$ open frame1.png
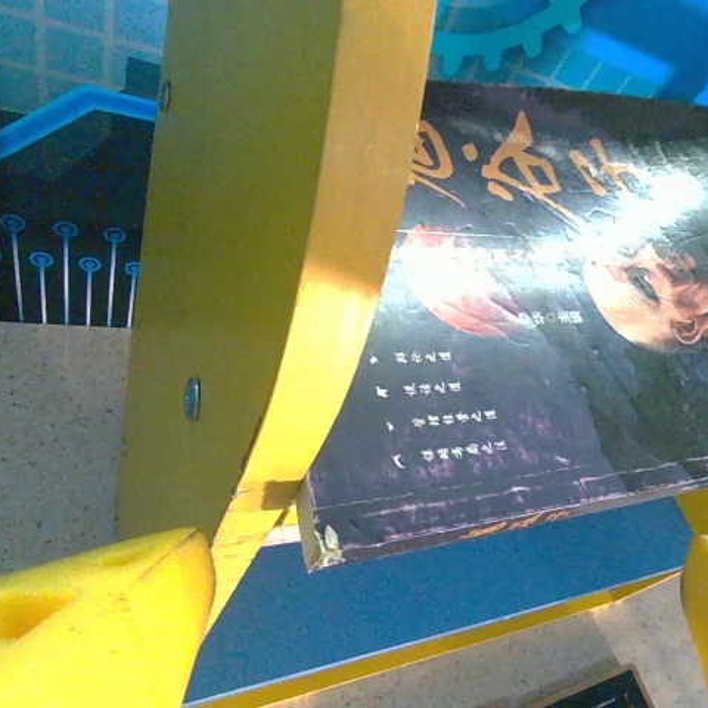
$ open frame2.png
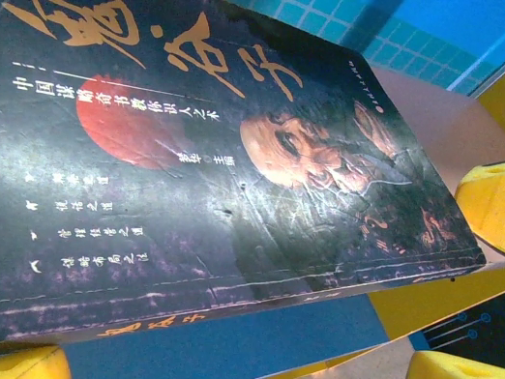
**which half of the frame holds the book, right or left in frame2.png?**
left

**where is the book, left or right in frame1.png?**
right

